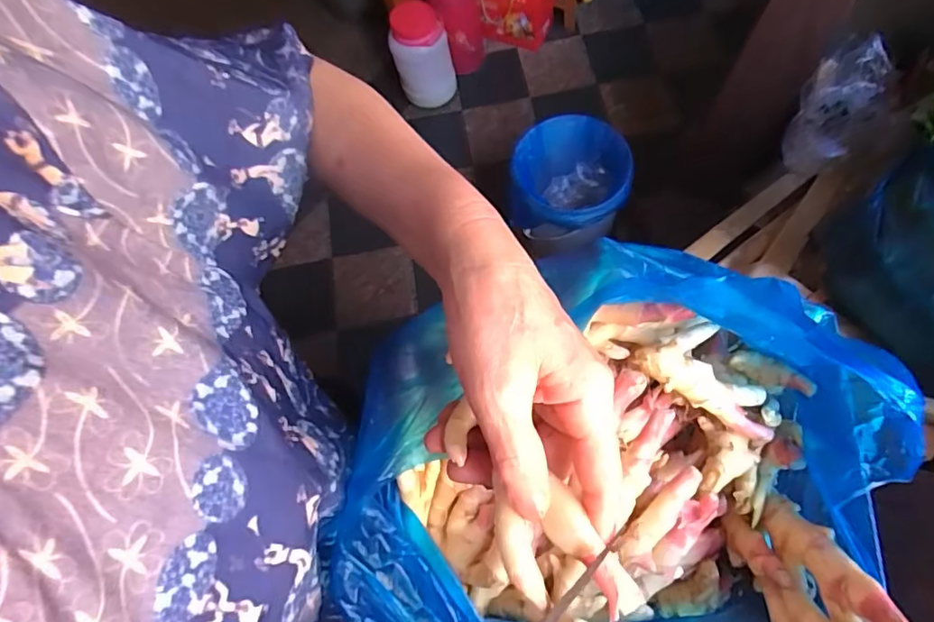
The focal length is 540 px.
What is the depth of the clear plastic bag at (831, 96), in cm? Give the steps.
Edges: (888, 54), (782, 161)
Real size ≈ 31.9 cm
Size in pixels = √((888 - 782)² + (161 - 54)²) = 151 px
Distance = focal length × real size / size in pixels = 540 × 31.9 / 151 = 114.1 cm
